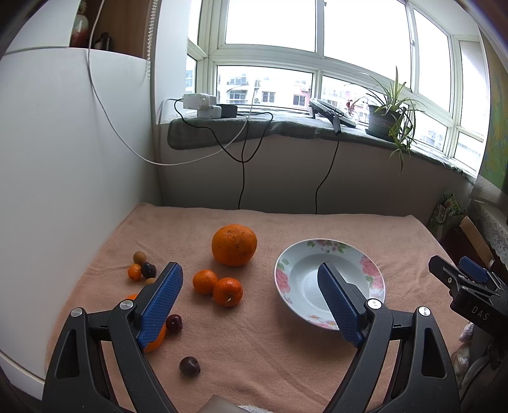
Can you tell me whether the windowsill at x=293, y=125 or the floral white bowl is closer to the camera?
It looks like the floral white bowl is nearer.
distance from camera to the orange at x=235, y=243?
Roughly 29.3 centimeters from the viewpoint.
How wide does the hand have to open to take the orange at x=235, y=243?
About 7.0 centimeters, judging by the image.
